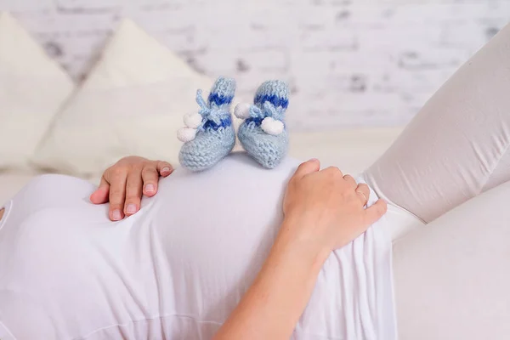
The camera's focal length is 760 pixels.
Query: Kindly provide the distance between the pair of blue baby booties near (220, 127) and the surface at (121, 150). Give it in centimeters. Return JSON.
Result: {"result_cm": 45.0}
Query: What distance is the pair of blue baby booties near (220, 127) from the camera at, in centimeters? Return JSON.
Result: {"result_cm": 84.9}
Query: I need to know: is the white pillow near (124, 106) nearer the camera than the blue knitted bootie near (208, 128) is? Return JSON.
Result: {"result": false}
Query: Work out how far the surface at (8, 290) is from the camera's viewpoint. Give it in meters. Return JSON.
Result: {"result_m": 0.766}
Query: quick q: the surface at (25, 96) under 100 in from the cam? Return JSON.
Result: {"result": true}
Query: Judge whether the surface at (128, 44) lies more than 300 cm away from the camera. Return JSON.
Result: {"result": false}
